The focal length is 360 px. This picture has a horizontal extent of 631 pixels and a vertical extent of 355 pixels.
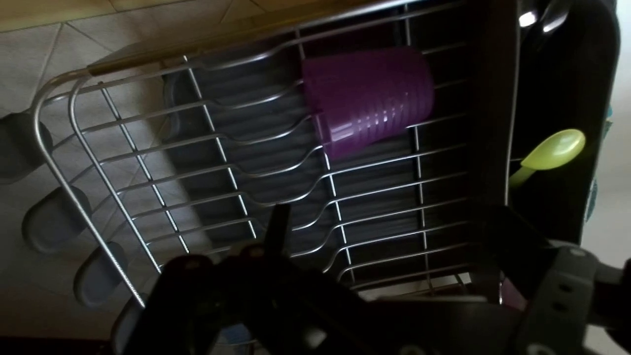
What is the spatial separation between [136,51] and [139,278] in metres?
0.21

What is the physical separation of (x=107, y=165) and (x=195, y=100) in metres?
0.10

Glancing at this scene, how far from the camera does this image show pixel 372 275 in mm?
413

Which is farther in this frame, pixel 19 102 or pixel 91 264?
pixel 19 102

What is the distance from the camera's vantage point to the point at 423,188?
0.36 meters

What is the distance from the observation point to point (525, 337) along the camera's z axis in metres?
0.07

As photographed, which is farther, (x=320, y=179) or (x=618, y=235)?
(x=618, y=235)

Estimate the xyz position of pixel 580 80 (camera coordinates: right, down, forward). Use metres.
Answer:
(0.156, -0.059, 0.216)

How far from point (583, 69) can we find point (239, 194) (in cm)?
28.1

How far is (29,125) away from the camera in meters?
0.24

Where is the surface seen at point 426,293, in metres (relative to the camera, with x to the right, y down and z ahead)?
(0.126, 0.134, 0.422)

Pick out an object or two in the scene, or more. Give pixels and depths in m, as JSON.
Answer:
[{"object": "yellow-green spoon", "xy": [557, 150], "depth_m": 0.223}, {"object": "purple cup", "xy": [369, 98], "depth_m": 0.244}]

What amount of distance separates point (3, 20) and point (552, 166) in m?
0.44

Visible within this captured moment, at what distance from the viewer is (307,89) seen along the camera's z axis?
252 mm

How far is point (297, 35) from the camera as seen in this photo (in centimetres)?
28.4

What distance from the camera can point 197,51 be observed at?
8.57 inches

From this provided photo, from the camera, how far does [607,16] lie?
187 millimetres

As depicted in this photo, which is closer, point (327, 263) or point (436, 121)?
point (436, 121)
